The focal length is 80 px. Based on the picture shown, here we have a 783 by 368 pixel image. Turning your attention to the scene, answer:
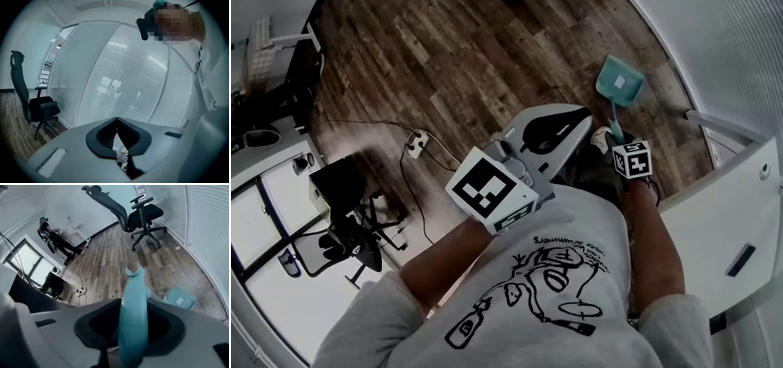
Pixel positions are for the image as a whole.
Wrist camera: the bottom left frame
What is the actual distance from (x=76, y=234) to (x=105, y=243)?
5.679ft

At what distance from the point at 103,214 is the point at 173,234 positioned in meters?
2.315

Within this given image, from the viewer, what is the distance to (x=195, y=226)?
32.8cm

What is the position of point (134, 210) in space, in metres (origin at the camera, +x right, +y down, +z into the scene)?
(0.558, -2.116, 1.792)

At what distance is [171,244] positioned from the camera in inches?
31.11

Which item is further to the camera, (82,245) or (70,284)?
(82,245)

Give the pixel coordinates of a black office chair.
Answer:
(138,214)

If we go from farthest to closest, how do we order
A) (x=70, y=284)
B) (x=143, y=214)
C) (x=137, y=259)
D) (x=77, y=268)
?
(x=77, y=268) → (x=70, y=284) → (x=137, y=259) → (x=143, y=214)

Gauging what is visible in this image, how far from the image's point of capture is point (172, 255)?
726 mm

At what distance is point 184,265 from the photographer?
58.8 centimetres

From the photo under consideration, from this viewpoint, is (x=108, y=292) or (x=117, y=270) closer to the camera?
(x=108, y=292)

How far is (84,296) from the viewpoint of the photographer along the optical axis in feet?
4.281

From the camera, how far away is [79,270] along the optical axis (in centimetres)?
191.6

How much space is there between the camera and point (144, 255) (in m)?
1.001

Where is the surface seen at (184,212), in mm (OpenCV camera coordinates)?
(649, -603, 364)

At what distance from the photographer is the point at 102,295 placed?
1093 mm

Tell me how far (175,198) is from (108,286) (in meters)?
1.374

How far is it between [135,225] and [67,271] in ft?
8.264
